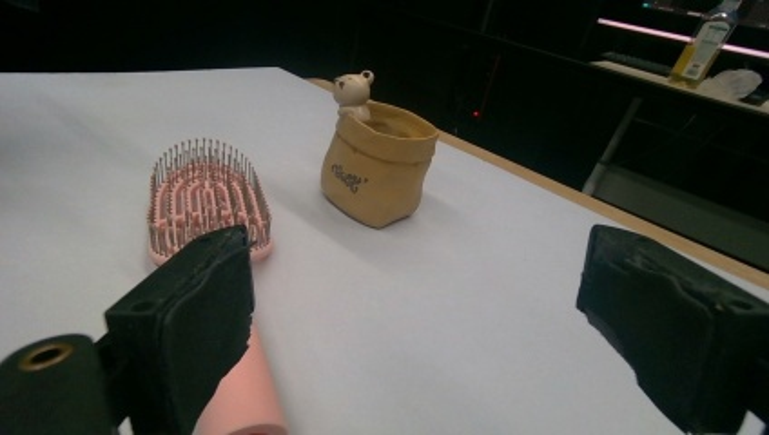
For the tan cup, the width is 7.7cm.
